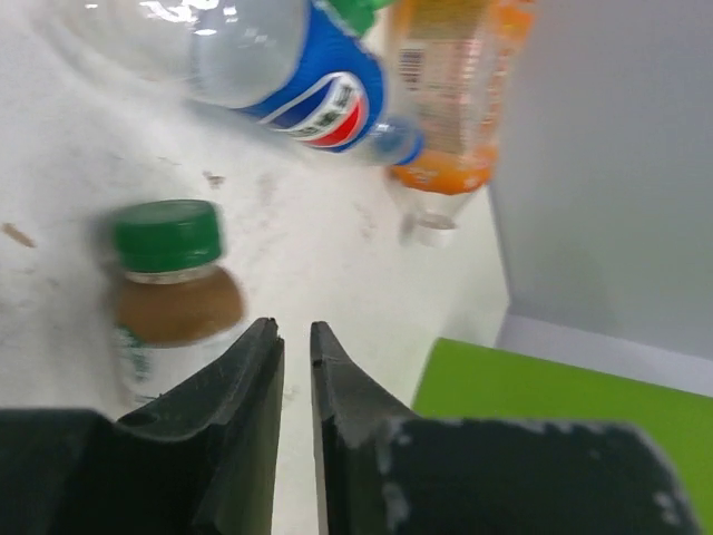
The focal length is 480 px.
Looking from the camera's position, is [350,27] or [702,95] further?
[702,95]

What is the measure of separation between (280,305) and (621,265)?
534 mm

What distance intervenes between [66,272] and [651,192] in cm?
55.1

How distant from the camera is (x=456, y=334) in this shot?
0.612 m

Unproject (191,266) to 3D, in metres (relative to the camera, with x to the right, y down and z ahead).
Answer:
(-0.061, 0.000, 0.172)

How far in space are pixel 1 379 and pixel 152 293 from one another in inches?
2.37

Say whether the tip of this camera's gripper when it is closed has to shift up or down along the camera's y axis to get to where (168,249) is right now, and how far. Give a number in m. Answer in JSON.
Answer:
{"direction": "up", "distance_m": 0.025}

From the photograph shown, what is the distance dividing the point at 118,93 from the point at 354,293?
22.9cm

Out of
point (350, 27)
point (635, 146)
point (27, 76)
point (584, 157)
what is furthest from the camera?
point (584, 157)

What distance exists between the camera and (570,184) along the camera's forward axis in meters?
0.562

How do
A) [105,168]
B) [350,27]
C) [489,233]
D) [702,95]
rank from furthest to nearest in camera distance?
[489,233]
[702,95]
[350,27]
[105,168]

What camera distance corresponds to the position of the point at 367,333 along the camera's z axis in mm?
399

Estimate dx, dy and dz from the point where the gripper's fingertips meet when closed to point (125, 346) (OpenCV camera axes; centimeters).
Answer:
(-7.1, 1.2, 3.3)

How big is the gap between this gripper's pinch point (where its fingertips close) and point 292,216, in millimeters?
147

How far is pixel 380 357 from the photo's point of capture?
0.431 metres

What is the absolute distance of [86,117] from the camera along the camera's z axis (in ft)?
0.552

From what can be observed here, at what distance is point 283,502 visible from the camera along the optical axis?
335mm

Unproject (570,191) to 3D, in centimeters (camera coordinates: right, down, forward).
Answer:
(24.1, -8.6, 57.1)

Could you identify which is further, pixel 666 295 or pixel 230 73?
pixel 666 295

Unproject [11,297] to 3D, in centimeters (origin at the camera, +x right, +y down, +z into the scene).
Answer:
(-12.0, 1.0, 15.6)

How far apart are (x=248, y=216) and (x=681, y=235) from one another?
0.520 metres

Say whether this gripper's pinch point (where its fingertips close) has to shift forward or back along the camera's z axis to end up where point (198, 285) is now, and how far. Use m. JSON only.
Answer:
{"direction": "forward", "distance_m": 0.026}

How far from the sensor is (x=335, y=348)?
113 mm

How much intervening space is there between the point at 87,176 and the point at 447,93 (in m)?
0.233

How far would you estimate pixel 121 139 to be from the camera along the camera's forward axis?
0.182 meters

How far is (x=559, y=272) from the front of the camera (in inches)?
28.53

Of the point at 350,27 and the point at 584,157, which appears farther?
the point at 584,157
